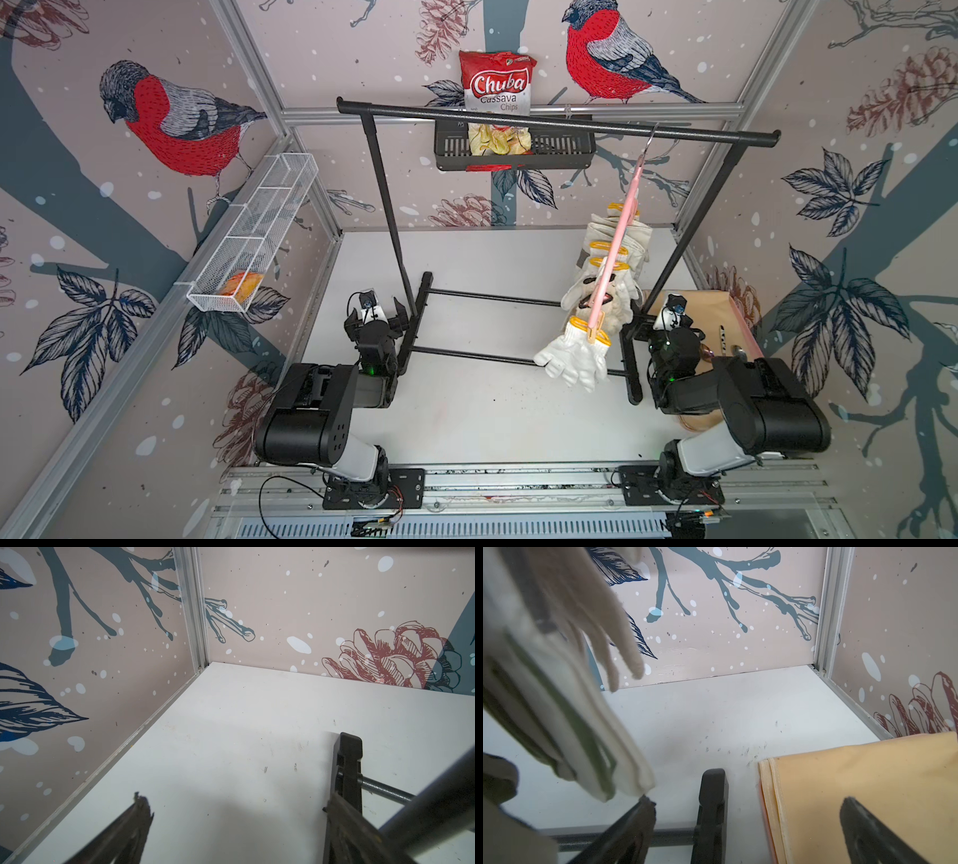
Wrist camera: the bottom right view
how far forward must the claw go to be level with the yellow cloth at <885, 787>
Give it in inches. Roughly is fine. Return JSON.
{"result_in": 3}
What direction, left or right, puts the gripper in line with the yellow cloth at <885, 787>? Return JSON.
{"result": "right"}
